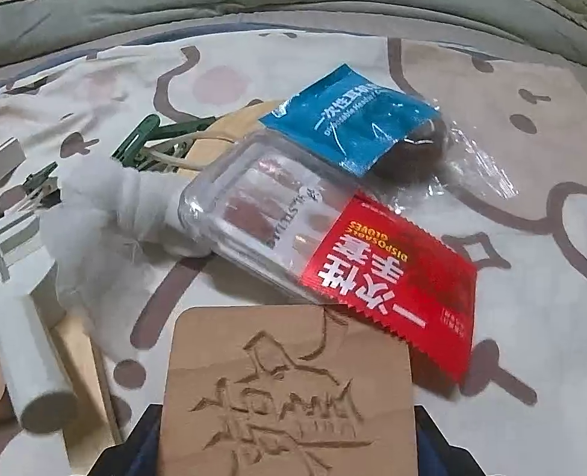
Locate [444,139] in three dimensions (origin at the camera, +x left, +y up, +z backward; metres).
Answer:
(-0.077, 0.054, -0.179)

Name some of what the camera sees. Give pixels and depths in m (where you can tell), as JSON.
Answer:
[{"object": "red disposable-glove packet", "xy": [396, 280], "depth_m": 0.121}, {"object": "clear plastic box", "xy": [260, 226]}, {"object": "blue packet", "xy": [348, 118], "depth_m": 0.166}]

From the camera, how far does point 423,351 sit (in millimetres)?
106

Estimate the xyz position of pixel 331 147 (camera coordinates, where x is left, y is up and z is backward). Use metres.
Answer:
(-0.017, 0.041, -0.162)

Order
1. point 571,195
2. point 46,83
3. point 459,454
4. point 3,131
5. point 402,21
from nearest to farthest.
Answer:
1. point 459,454
2. point 571,195
3. point 3,131
4. point 46,83
5. point 402,21

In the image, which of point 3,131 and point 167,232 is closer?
point 167,232

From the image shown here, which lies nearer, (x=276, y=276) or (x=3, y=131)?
(x=276, y=276)

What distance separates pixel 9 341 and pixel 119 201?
66 millimetres

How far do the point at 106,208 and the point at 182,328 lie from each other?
0.189ft

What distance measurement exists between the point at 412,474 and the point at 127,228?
0.414 feet

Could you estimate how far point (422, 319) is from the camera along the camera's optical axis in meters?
0.11

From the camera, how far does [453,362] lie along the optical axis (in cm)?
10.7

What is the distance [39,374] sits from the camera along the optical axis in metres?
0.08

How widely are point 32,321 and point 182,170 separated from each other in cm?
10.3

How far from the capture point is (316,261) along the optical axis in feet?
0.39

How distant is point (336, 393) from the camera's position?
0.10 meters

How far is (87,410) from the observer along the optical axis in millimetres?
95

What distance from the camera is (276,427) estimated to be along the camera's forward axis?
88mm
